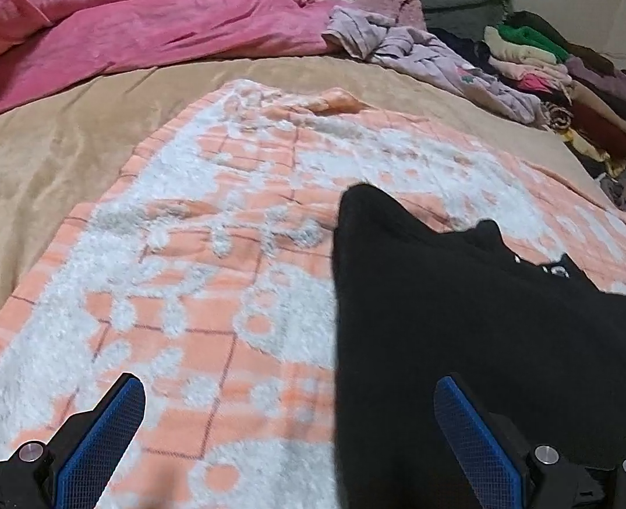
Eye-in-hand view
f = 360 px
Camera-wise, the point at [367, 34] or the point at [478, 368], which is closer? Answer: Looking at the point at [367, 34] and the point at [478, 368], the camera sits closer to the point at [478, 368].
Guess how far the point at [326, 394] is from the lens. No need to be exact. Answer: The distance from the camera to the point at [326, 394] is 19 cm.
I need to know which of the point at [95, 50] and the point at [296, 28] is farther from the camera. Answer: Looking at the point at [95, 50] and the point at [296, 28], the one further back is the point at [296, 28].
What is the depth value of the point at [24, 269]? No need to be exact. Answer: The distance between the lens and the point at [24, 269] is 19 cm.
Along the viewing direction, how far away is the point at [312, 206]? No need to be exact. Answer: From where the picture was taken, the point at [312, 206] is about 28 cm away.
